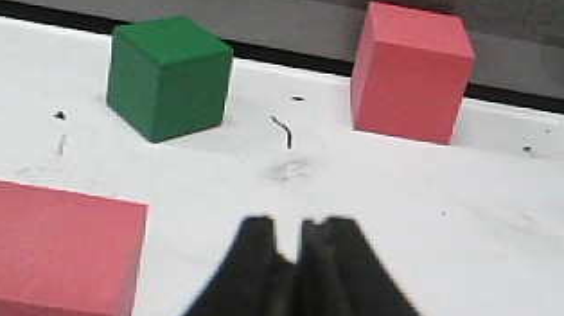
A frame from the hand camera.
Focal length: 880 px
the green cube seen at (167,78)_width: 6.6 cm.
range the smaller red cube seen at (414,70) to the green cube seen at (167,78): 14.3 cm.
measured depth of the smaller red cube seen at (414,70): 50.7 cm.
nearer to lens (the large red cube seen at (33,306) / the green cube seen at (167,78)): The large red cube.
